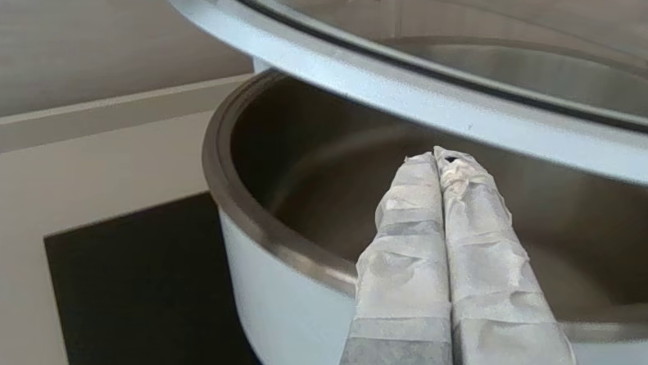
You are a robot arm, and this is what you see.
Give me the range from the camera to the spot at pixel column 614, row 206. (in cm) approximately 34.9 cm
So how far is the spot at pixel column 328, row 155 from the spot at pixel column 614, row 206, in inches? approximately 8.6 in
